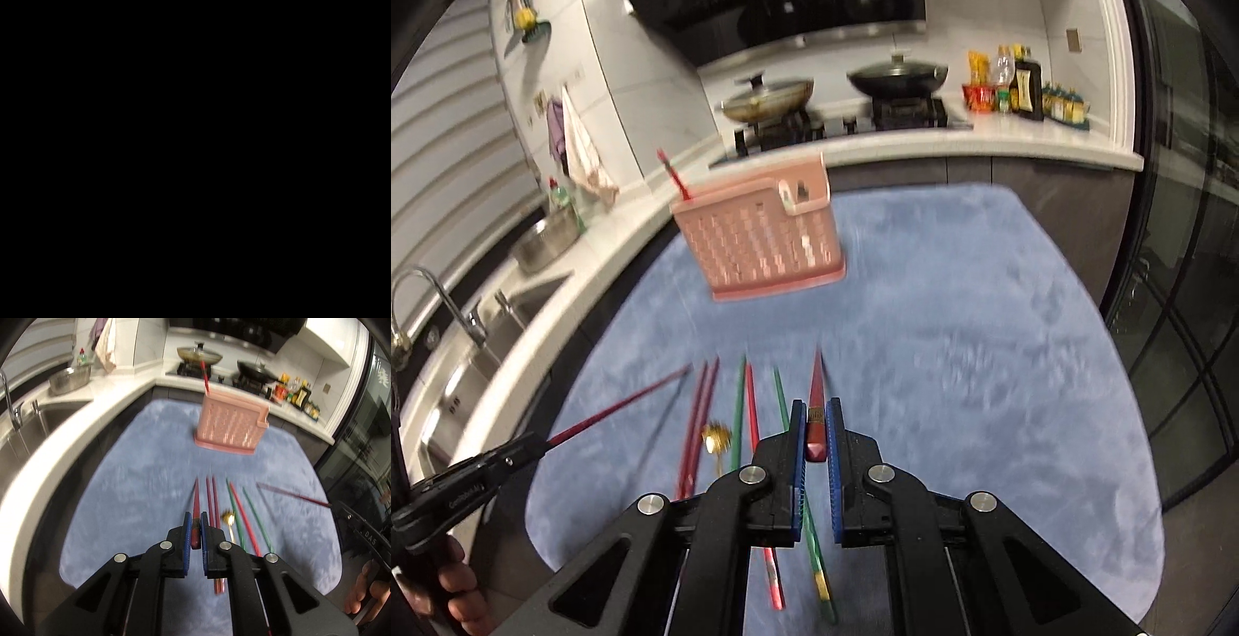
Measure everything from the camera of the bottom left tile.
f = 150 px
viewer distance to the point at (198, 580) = 19.8 centimetres
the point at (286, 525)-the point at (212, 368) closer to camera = the point at (286, 525)
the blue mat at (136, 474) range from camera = 30.7 centimetres
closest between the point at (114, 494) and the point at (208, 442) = the point at (114, 494)
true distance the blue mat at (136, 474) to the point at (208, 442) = 20.6 centimetres
